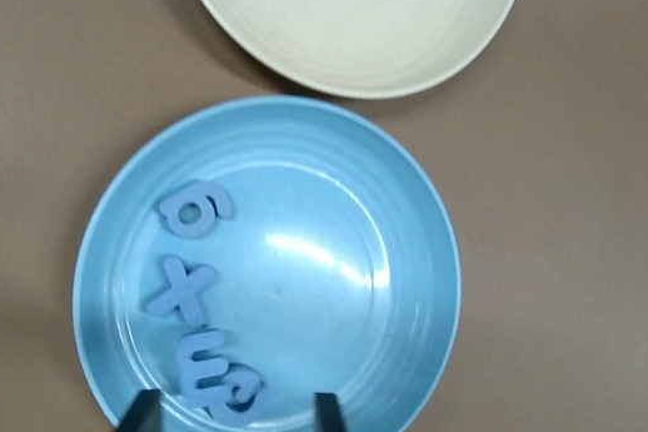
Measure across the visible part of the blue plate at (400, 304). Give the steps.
Physical size ≈ 19.6 cm
Opposite edges: (91, 389), (440, 197)
Size in pixels = √((440 − 91)² + (389 − 197)²) = 398 px
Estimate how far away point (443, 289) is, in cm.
26.4
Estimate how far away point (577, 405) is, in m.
0.322
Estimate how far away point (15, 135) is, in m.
0.228
